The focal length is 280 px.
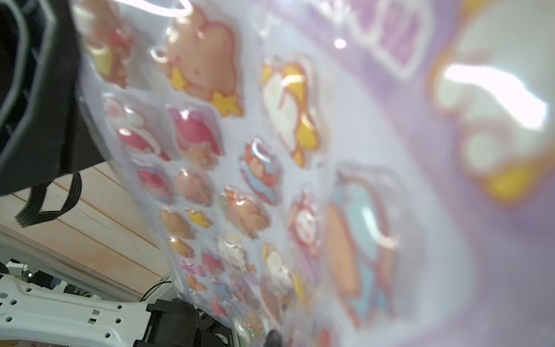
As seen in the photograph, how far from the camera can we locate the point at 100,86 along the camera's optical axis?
0.065m

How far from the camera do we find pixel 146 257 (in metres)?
0.726

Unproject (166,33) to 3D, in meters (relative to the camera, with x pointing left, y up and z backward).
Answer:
(0.021, 0.025, -0.056)

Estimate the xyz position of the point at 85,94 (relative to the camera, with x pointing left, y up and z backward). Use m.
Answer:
(0.048, 0.018, -0.073)

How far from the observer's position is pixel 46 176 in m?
0.091

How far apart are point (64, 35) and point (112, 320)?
39.9cm

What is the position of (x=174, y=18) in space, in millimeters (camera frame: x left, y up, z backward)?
(19, 27, -55)

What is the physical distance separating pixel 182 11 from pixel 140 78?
16 mm

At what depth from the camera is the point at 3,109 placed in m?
0.072

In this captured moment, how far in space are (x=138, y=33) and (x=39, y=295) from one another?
16.87 inches

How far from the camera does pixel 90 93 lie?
7.4 cm

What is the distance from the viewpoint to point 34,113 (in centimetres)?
6.8

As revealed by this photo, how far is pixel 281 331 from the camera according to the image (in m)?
0.076

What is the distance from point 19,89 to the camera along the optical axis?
0.230ft

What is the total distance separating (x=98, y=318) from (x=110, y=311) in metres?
0.014

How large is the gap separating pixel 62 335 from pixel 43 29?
40.2 centimetres

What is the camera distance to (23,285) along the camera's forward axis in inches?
13.69
